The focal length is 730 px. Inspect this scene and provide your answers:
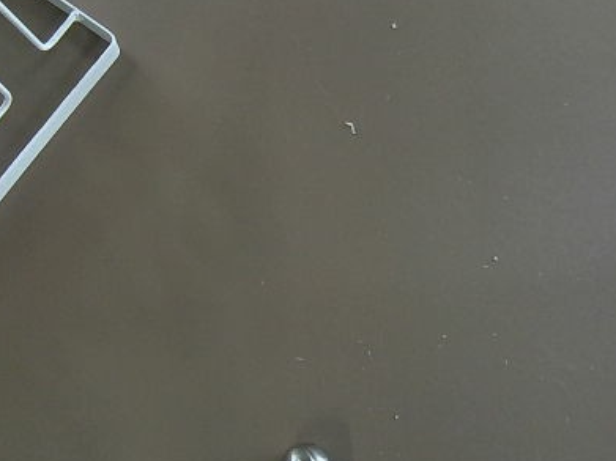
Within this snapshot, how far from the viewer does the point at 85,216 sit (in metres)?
0.368

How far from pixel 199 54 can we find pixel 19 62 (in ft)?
0.306

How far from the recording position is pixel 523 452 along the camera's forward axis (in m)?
0.367

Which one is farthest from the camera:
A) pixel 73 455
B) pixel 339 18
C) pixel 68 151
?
pixel 339 18

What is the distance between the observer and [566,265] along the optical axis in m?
0.386

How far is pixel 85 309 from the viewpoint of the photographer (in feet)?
1.181

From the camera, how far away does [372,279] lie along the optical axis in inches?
14.78

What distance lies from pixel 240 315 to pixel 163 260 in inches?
1.88

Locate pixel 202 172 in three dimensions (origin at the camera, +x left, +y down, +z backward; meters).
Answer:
(0.055, -0.030, -0.377)

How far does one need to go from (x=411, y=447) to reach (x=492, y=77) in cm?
20.0

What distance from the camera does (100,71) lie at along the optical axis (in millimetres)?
378

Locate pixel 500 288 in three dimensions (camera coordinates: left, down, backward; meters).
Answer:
(-0.099, 0.030, -0.381)

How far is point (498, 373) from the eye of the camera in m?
0.373

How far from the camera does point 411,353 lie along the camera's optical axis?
370 millimetres

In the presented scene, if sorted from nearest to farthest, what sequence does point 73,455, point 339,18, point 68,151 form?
point 73,455 < point 68,151 < point 339,18

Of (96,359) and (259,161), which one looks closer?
(96,359)

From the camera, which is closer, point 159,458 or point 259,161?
point 159,458

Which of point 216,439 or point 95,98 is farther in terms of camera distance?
point 95,98

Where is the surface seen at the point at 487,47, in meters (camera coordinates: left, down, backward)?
(-0.099, -0.101, -0.404)

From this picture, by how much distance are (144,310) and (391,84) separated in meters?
0.177

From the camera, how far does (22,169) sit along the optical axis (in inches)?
14.44

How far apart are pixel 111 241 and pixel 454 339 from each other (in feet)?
0.590

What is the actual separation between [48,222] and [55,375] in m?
0.076
